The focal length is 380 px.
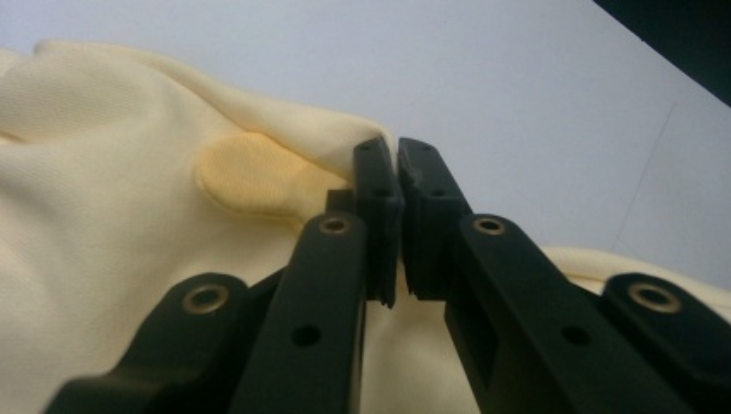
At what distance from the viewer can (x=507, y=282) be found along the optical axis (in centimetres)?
6.5

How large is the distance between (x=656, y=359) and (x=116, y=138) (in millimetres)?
163

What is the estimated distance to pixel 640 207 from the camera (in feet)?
0.786

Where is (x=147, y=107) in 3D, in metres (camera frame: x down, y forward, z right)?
(-0.039, 0.145, -0.085)

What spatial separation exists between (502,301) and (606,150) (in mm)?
247

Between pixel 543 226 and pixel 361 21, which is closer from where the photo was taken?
pixel 543 226

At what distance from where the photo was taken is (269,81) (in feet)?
0.629

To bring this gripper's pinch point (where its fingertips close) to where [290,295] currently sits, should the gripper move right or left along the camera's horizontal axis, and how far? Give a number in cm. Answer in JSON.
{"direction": "left", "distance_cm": 1.7}

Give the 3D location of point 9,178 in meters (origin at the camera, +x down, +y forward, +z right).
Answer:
(-0.009, 0.118, -0.113)

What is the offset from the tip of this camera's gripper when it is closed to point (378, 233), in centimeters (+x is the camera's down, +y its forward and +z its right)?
(1.1, -1.5, -0.2)

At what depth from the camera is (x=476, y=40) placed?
267mm

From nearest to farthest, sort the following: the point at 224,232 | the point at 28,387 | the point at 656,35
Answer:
the point at 28,387, the point at 224,232, the point at 656,35

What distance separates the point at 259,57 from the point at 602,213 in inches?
8.59

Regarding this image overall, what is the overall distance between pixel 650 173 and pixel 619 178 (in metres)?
0.034

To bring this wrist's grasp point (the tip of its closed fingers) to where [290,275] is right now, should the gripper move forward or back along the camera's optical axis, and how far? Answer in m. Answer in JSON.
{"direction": "back", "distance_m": 0.041}

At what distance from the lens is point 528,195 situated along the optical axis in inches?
8.36

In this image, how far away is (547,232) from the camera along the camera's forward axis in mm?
204

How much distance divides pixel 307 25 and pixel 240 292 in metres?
0.198

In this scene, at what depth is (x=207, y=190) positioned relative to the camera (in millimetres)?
141

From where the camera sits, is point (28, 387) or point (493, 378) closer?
point (493, 378)

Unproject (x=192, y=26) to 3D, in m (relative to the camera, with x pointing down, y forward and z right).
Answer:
(-0.094, 0.193, -0.090)

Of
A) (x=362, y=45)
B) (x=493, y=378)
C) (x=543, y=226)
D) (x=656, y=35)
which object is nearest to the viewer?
(x=493, y=378)

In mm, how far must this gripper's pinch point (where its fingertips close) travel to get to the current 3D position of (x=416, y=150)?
22

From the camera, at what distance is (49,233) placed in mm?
118

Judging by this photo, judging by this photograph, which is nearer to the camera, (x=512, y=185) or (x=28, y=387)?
(x=28, y=387)

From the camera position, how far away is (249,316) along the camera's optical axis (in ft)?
0.210

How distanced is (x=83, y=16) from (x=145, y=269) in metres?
0.134
